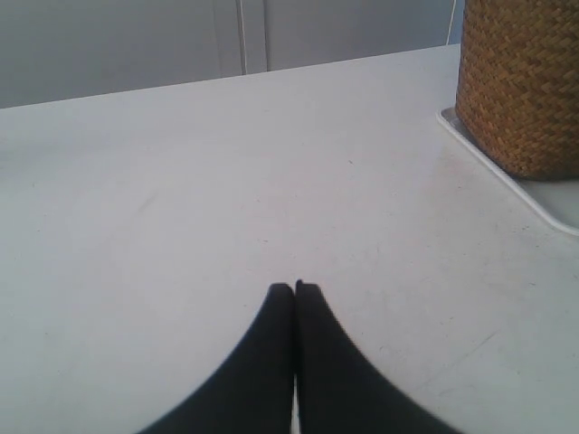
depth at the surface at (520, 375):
10.7 in
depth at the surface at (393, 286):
13.2 in
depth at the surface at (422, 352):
11.3 in
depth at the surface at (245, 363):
3.2 in
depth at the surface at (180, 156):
20.2 in
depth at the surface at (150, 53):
39.2 in
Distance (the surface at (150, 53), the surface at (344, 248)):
31.6 in
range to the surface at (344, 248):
14.6 in
